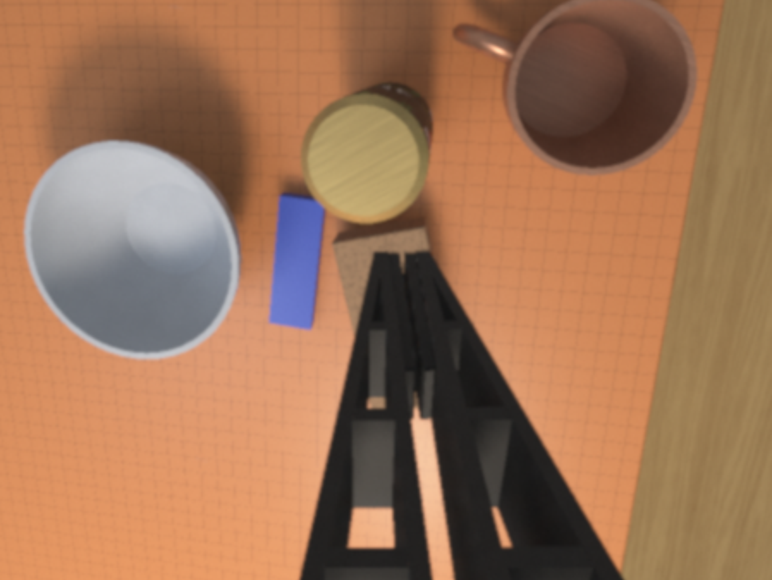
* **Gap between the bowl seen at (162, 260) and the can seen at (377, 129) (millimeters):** 70
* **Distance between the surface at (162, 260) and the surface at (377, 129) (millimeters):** 234
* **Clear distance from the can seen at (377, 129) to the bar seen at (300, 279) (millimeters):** 34
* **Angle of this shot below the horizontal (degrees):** 68
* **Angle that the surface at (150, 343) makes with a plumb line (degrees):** 14
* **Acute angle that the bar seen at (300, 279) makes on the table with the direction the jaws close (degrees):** 83
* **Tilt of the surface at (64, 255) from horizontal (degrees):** 66
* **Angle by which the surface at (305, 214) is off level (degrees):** 0
